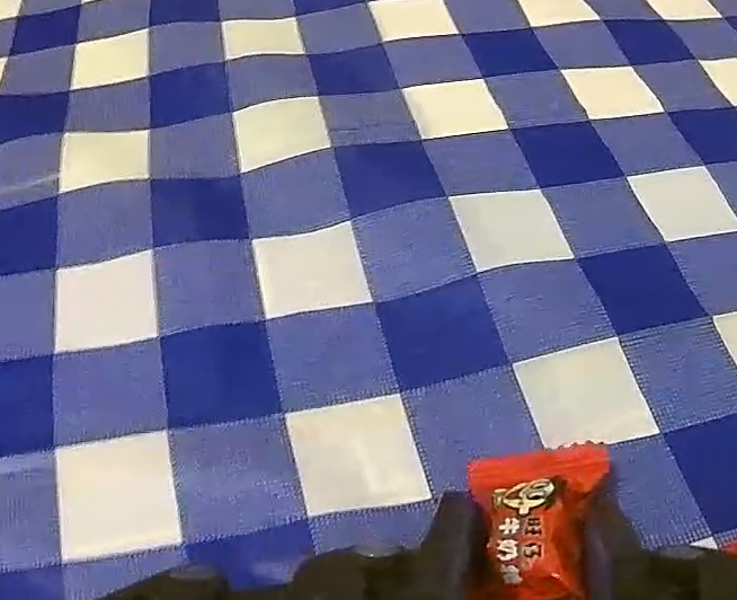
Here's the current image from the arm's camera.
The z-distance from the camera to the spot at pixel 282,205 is 24 cm.
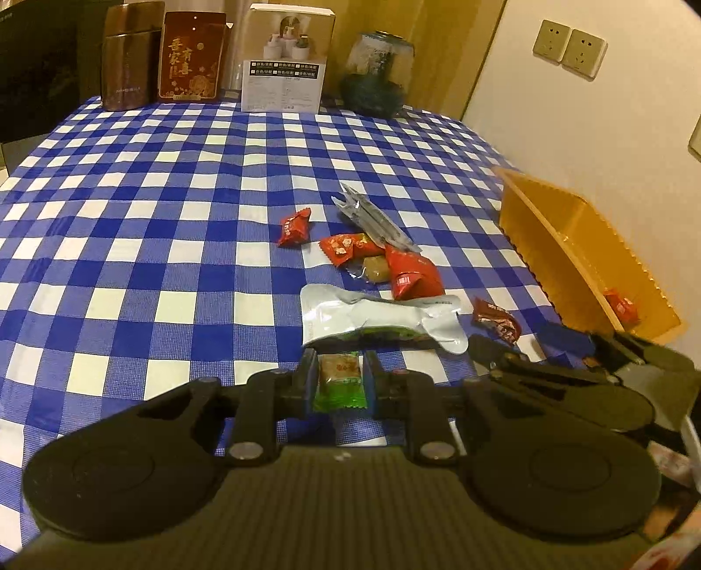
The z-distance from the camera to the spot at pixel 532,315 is 27 cm.
